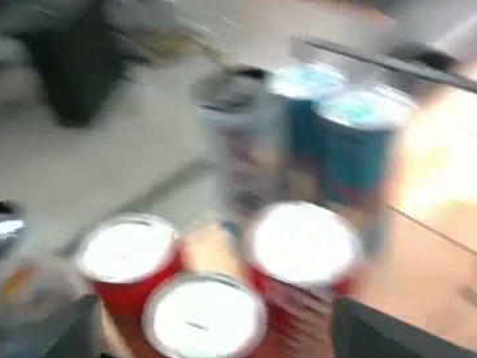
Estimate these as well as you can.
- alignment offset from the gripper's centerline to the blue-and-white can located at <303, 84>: right 0.080 m; up 0.056 m
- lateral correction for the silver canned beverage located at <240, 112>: right
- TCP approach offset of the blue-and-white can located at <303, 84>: 0.233 m
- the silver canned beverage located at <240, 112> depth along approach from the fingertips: 0.184 m
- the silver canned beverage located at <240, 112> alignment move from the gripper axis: right 0.029 m; up 0.040 m
